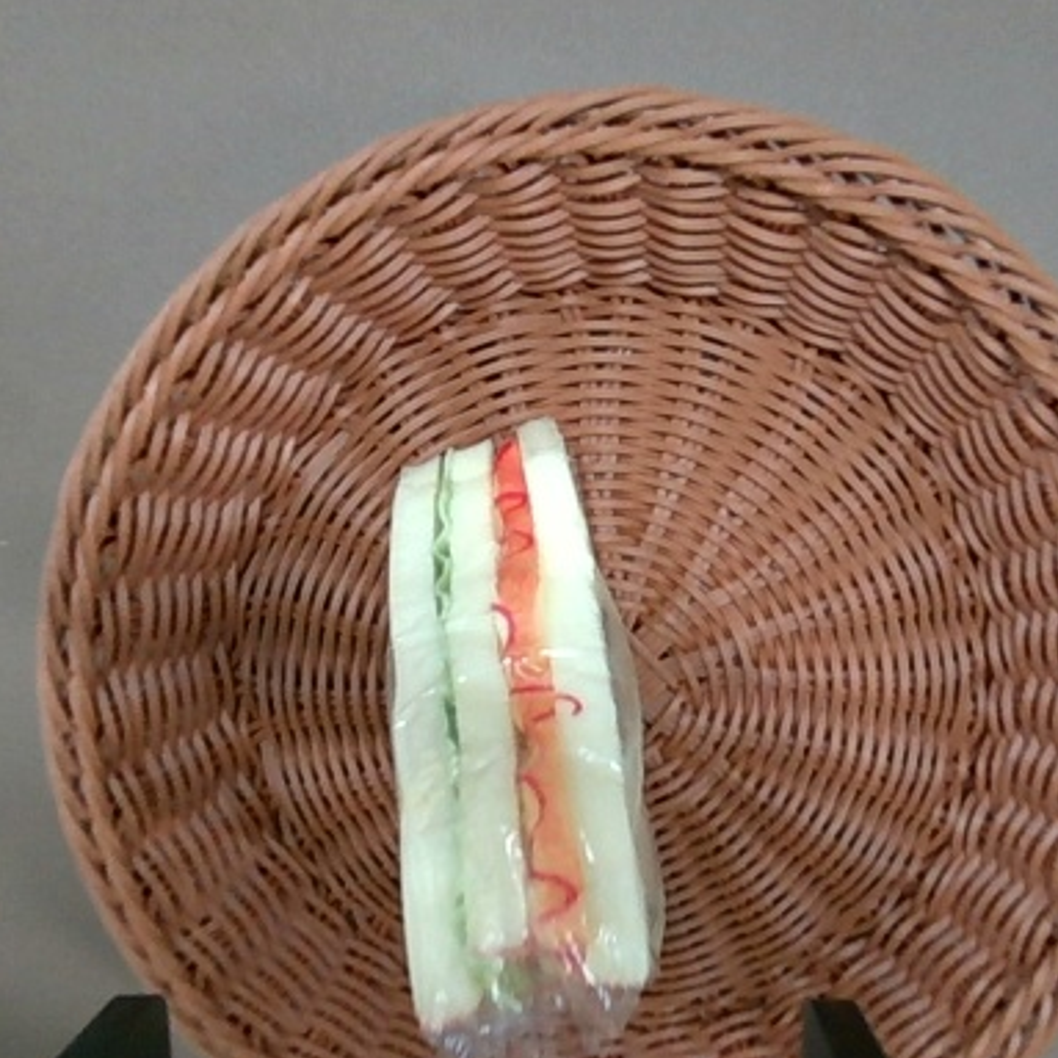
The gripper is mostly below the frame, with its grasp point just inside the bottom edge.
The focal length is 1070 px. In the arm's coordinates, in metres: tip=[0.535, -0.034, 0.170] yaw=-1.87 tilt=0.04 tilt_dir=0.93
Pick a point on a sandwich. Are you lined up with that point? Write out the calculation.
Sandwich: pixel (517, 744)
Going straight down, the gripper lands at: (517, 907)
Offset right in the picture ≈ -0.001 m
Offset up in the picture ≈ 0.028 m
Picture right, in the arm's axes = (cos(yaw), sin(yaw)) = (cos(-1.87), sin(-1.87)) = (-0.295, -0.956)
Picture up, in the arm's axes = (-sin(yaw), cos(yaw)) = (0.956, -0.295)
Move = offset right × picture right + offset up × picture up = -0.001 × (-0.295, -0.956) + 0.028 × (0.956, -0.295) = (0.027, -0.007) m
Target = tip + move = (0.535, -0.034) + (0.027, -0.007) = (0.562, -0.041) m
Distance to move = √(0.027² + (-0.007)²) = 0.028 m
Lined up (within 0.02 m)? 0.028 ≥ 0.02, so no
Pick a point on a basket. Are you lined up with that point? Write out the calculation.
Basket: pixel (926, 548)
Going straight down, the gripper lands at: (517, 907)
Offset right in the picture ≈ 0.108 m
Offset up in the picture ≈ 0.064 m
Picture right, in the arm's axes = (cos(yaw), sin(yaw)) = (cos(-1.87), sin(-1.87)) = (-0.295, -0.956)
Picture up, in the arm's axes = (-sin(yaw), cos(yaw)) = (0.956, -0.295)
Move = offset right × picture right + offset up × picture up = 0.108 × (-0.295, -0.956) + 0.064 × (0.956, -0.295) = (0.029, -0.122) m
Target = tip + move = (0.535, -0.034) + (0.029, -0.122) = (0.564, -0.156) m
Distance to move = √(0.029² + (-0.122)²) = 0.125 m
Lined up (within 0.02 m)? 0.125 ≥ 0.02, so no
